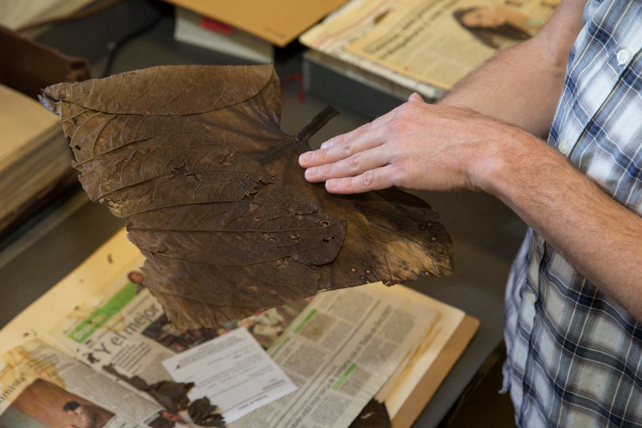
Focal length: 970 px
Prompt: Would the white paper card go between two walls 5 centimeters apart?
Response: no

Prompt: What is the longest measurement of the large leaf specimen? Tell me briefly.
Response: It's 33.6 centimeters long.

